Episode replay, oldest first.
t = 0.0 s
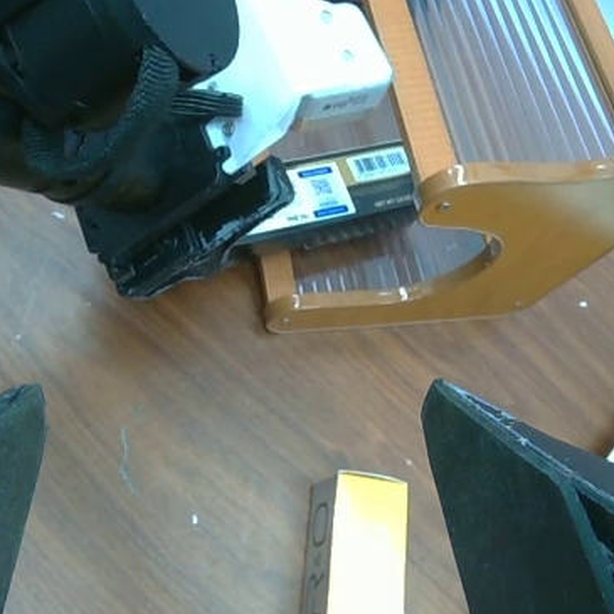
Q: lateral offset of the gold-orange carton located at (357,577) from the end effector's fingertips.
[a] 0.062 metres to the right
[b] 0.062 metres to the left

[a]

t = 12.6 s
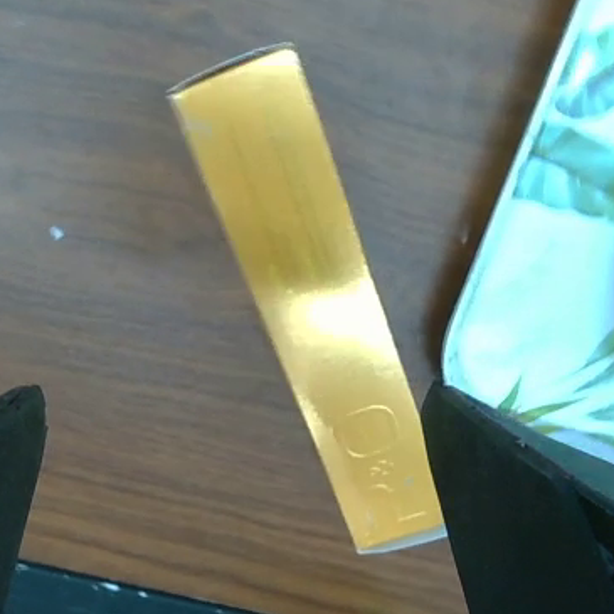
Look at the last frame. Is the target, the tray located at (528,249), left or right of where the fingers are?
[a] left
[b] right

[b]

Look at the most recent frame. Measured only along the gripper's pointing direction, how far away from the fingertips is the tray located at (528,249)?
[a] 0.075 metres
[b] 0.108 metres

[b]

